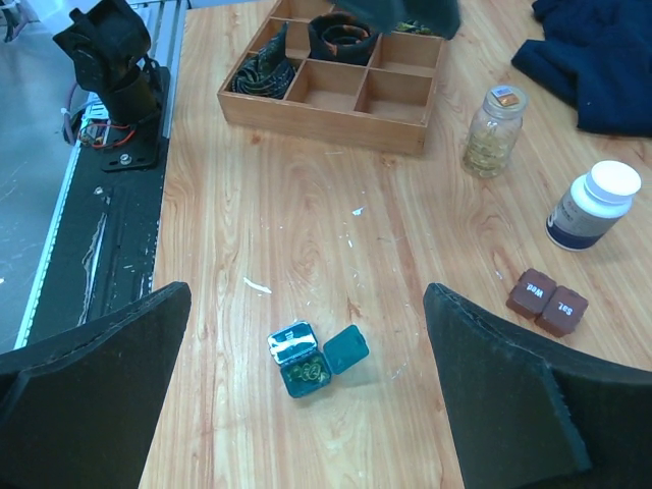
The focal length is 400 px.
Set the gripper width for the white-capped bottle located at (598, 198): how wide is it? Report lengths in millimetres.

roughly 50 millimetres

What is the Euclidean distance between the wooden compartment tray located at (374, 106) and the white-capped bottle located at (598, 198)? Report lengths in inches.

roughly 11.3 inches

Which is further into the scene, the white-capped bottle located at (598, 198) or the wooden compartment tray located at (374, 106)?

the wooden compartment tray

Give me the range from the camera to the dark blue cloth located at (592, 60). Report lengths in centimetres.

roughly 51.1 centimetres

